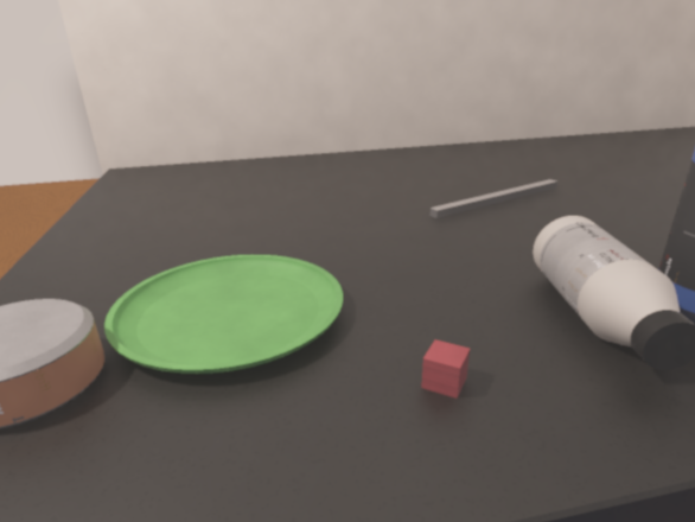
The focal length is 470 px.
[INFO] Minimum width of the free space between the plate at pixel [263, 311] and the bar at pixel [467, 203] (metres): 0.19m
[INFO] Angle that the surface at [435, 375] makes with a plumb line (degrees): 0°
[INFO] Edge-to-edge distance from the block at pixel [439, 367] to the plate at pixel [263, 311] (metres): 0.07m
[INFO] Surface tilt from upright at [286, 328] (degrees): 90°
